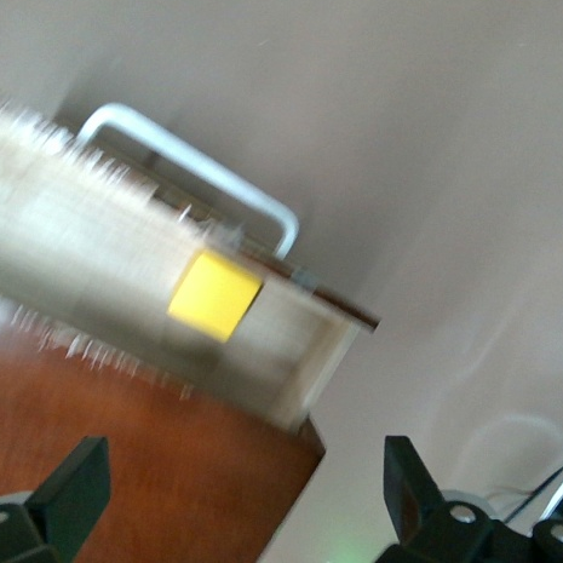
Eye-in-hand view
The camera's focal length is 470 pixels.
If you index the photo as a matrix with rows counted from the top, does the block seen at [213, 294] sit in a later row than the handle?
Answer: Yes.
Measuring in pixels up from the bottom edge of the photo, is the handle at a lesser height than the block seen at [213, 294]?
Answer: No.
